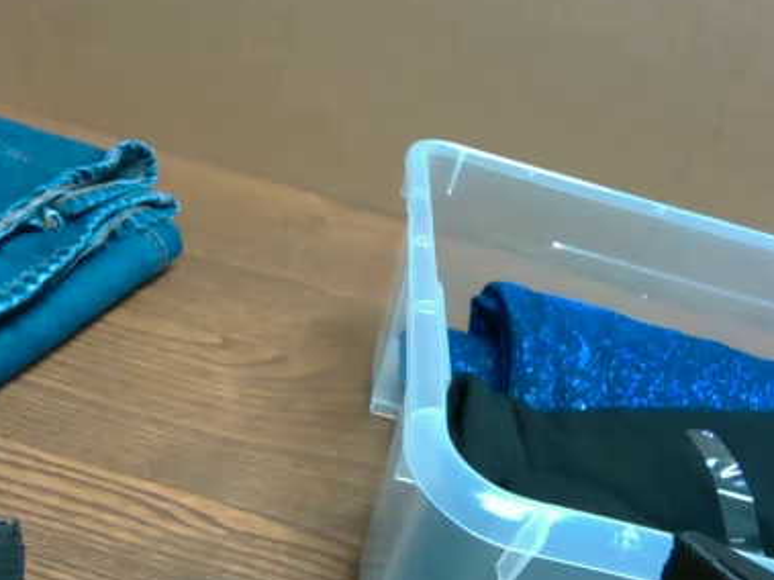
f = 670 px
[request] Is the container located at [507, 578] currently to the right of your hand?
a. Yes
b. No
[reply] a
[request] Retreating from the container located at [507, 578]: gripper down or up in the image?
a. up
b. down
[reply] a
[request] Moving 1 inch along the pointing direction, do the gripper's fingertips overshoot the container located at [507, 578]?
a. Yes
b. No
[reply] b
